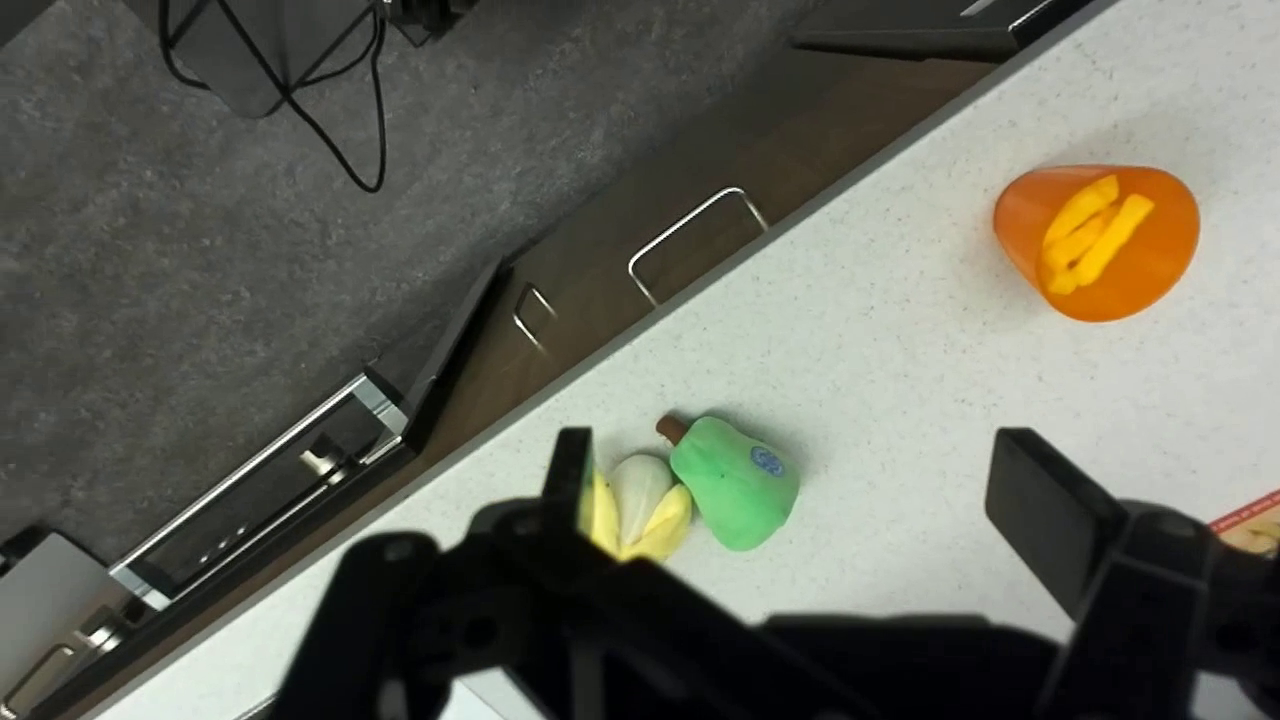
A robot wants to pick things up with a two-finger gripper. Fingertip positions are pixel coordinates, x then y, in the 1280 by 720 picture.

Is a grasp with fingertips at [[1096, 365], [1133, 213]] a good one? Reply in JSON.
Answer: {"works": false, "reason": "finger_hits_object"}

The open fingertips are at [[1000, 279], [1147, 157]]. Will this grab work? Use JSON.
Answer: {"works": true}

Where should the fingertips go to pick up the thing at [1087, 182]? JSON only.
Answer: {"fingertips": [[1022, 300], [1129, 148]]}

